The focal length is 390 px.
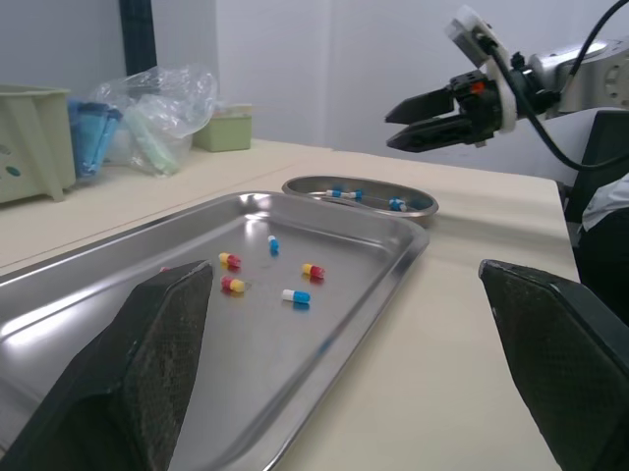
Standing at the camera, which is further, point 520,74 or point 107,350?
point 520,74

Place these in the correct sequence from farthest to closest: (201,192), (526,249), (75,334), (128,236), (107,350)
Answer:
(201,192) → (526,249) → (128,236) → (75,334) → (107,350)

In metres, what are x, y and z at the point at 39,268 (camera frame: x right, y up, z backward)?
(-0.178, -0.022, -0.246)

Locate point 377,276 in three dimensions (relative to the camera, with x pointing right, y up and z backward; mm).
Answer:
(46, -32, -298)

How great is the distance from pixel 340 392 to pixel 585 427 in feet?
0.446

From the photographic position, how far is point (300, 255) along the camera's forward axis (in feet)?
1.083

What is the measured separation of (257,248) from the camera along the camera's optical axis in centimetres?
34.0

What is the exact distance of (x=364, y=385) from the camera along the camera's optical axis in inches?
7.63

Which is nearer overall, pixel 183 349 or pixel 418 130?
pixel 183 349

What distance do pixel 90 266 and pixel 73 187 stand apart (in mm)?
276

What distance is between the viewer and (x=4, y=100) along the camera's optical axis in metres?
0.375

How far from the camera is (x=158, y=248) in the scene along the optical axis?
320mm

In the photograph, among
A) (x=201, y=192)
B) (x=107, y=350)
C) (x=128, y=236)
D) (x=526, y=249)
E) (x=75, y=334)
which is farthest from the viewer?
(x=201, y=192)

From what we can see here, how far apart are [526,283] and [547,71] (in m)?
0.346

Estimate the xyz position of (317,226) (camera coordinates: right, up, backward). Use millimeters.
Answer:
(0, 9, -384)

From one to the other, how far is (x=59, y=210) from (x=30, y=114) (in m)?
0.102

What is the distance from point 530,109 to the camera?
0.339 meters

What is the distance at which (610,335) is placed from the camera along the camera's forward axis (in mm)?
61

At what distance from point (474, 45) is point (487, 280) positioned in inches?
11.82

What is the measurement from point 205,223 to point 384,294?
200 mm

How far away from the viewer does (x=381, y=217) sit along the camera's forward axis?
0.359 m

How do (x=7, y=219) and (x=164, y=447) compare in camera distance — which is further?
(x=7, y=219)

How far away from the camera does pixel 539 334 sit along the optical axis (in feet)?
0.244
